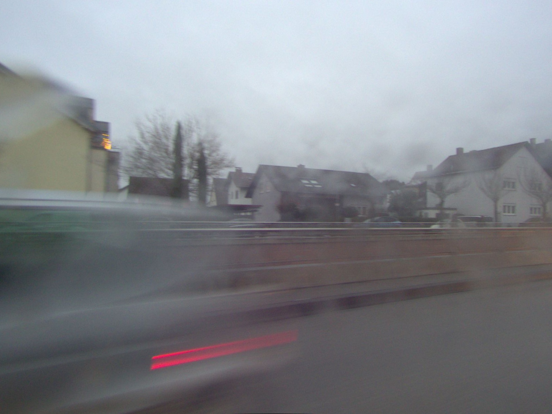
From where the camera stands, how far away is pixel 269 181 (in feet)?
132

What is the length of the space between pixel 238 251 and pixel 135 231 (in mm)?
734

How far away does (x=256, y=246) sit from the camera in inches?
85.9

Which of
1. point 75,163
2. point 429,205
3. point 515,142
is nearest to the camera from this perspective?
point 75,163

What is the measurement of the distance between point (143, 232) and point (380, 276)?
5989 mm

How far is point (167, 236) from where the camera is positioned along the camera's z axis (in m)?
1.85

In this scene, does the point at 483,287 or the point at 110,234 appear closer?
the point at 110,234

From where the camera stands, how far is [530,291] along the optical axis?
6.84m

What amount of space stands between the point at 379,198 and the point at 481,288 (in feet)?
133

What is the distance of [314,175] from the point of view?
45224 mm

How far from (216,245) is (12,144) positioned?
72.1 feet

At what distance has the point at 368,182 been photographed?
20.9 meters

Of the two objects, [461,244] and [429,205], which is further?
[429,205]

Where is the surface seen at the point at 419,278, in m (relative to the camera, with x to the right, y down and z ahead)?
(3.12, 1.50, 7.40)

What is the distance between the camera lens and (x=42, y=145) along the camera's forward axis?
1946 cm

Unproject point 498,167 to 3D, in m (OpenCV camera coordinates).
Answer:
(25.32, -4.30, 38.69)

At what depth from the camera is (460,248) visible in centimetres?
875

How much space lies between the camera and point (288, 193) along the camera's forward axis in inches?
1453

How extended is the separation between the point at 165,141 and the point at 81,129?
7248 mm

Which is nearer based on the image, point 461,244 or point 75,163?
point 461,244

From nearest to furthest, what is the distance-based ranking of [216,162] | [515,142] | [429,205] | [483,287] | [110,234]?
1. [110,234]
2. [483,287]
3. [216,162]
4. [515,142]
5. [429,205]

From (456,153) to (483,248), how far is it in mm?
41686

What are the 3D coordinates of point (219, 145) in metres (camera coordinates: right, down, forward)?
(-4.34, -4.53, 25.93)
